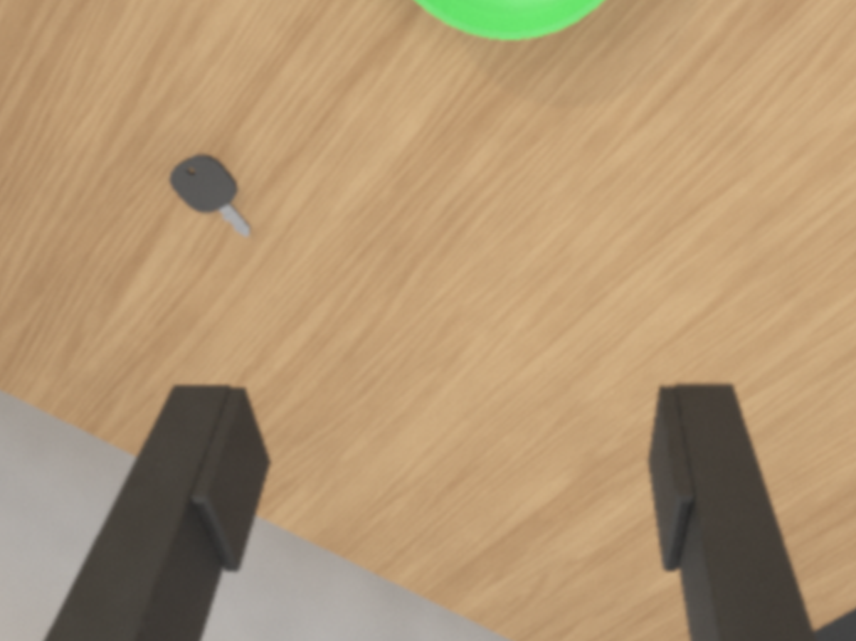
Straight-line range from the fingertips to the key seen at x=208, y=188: 12.4 inches.
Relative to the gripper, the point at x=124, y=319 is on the left.
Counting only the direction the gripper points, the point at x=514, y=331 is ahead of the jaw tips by 9.4 inches.
